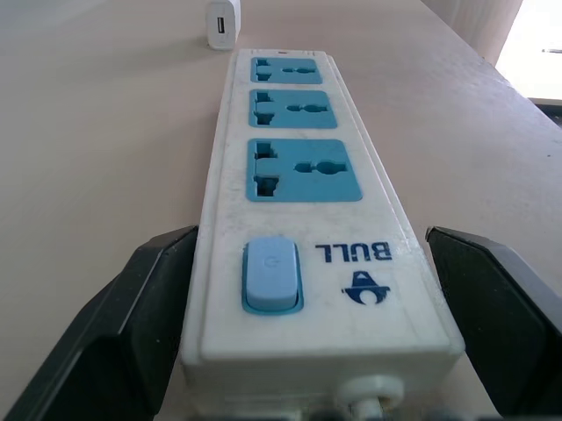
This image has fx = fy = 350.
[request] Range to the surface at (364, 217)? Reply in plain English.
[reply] The estimated depth of the surface at (364, 217) from the camera is 3.6 in.
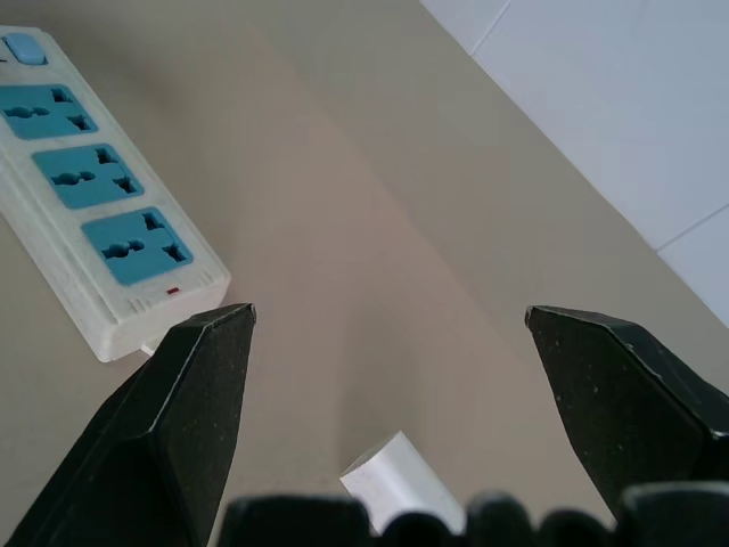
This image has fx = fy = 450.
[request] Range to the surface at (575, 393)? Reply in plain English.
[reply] The estimated depth of the surface at (575, 393) from the camera is 3.2 in.
